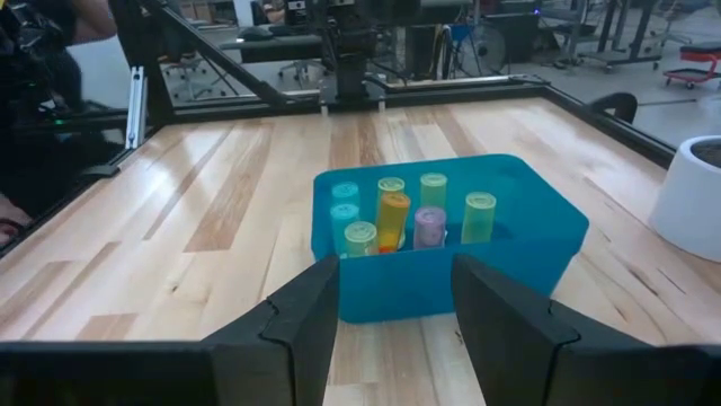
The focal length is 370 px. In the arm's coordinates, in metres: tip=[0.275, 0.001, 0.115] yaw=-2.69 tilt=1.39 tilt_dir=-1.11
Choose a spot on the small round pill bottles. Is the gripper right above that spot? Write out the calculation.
Small round pill bottles: pixel (393, 214)
Spot straight below the gripper: below the picture
Gap right in the picture ≈ 0.011 m
Gap up in the picture ≈ 0.159 m
Picture right, in the arm's axes = (cos(yaw), sin(yaw)) = (cos(-2.69), sin(-2.69)) = (-0.900, -0.436)
Picture up, in the arm's axes = (-sin(yaw), cos(yaw)) = (0.436, -0.900)
Move = gap right * picture right + gap up * picture up = 0.011 * (-0.900, -0.436) + 0.159 * (0.436, -0.900) = (0.059, -0.148) m
New position = tip + move = (0.275, 0.001) + (0.059, -0.148) = (0.334, -0.147) m
Length of the move = sqrt(0.059^2 + (-0.148)^2) = 0.159 m
Lined up (within 0.02 m)? 0.159 >= 0.02, so no
